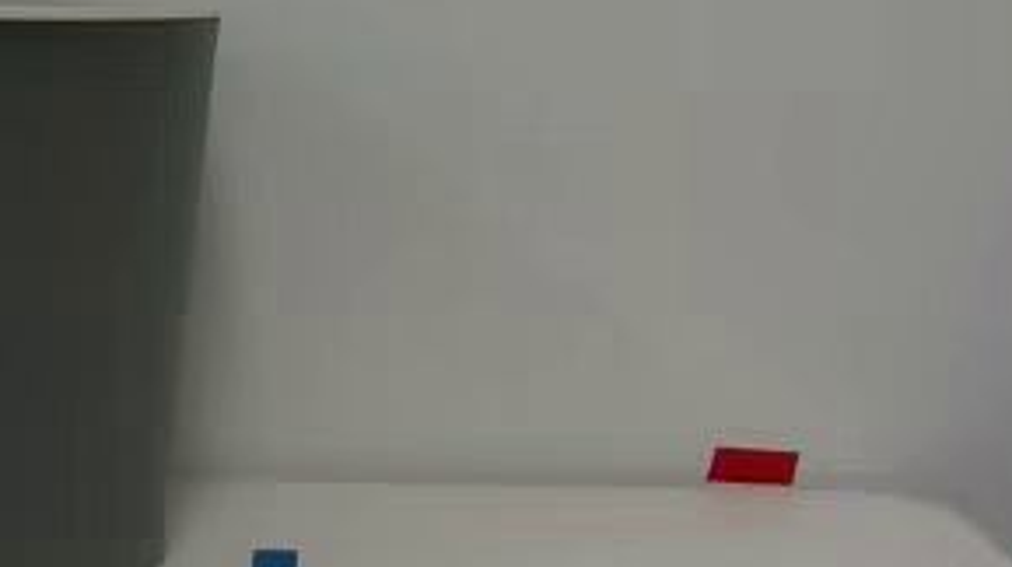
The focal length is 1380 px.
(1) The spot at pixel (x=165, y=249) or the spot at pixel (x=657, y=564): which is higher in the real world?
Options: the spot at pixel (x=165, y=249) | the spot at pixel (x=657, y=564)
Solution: the spot at pixel (x=165, y=249)
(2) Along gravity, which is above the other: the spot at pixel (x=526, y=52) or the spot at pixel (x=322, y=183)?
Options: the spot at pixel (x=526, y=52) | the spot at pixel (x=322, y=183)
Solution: the spot at pixel (x=526, y=52)
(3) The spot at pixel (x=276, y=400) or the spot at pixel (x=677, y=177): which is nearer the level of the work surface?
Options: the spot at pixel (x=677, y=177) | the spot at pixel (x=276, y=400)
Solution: the spot at pixel (x=276, y=400)
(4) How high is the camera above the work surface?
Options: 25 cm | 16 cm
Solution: 25 cm
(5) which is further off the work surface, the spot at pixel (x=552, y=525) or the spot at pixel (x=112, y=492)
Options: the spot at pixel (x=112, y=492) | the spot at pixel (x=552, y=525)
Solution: the spot at pixel (x=112, y=492)
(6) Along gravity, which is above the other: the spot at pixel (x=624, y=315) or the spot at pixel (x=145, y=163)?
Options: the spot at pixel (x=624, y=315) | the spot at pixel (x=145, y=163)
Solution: the spot at pixel (x=145, y=163)
